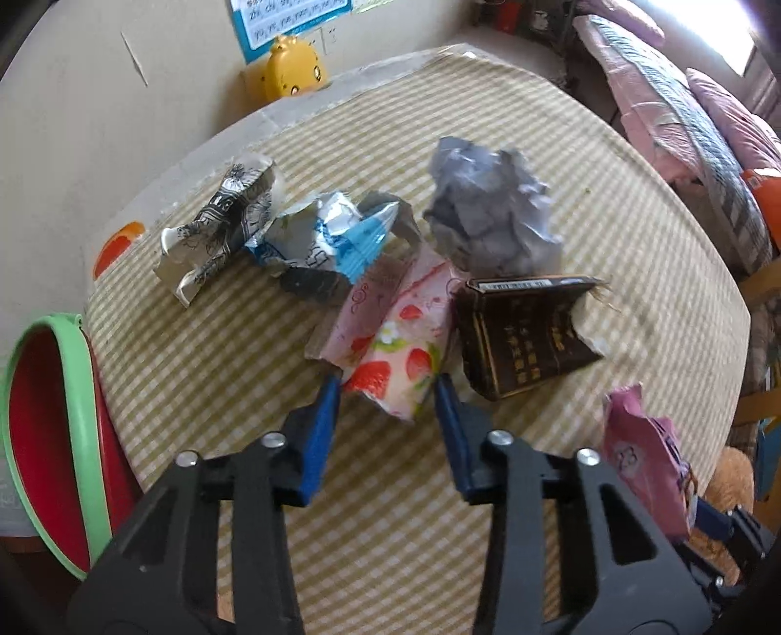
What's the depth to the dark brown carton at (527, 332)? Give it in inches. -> Roughly 4.8 inches.
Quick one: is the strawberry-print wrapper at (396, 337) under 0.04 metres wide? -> Yes
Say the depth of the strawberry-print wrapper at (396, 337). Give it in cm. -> It's roughly 11.5 centimetres from the lens.
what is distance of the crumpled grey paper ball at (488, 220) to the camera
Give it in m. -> I'd say 0.128 metres.
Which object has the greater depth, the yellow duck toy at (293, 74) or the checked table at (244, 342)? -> It would be the yellow duck toy.
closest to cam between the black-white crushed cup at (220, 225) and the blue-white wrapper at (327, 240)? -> Going with the blue-white wrapper.
